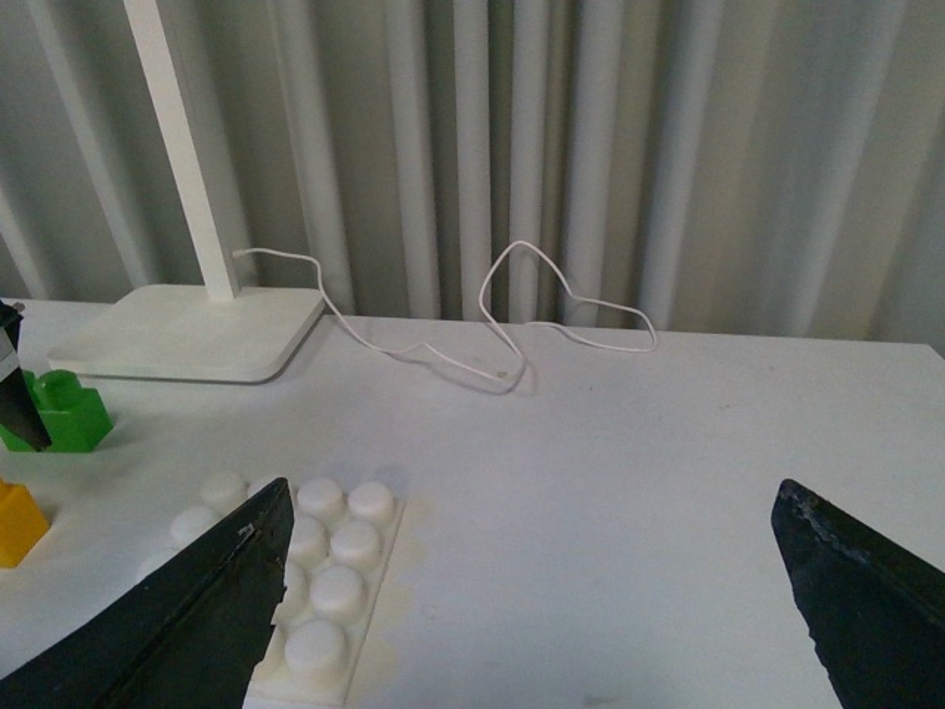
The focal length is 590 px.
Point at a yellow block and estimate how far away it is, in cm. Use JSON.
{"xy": [24, 523], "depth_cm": 34.3}
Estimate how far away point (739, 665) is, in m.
0.282
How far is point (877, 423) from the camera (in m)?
0.440
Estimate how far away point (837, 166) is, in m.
0.495
